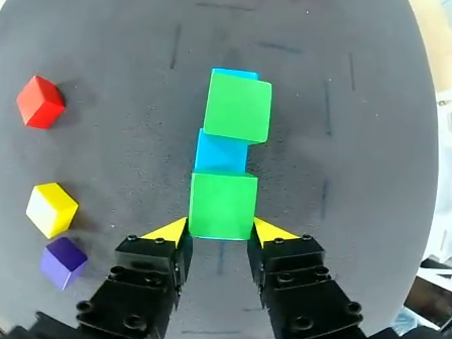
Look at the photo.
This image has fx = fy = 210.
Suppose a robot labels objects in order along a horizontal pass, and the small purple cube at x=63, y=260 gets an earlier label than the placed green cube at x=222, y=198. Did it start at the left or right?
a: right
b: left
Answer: b
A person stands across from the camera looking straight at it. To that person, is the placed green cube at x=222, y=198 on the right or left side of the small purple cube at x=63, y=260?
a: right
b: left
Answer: b
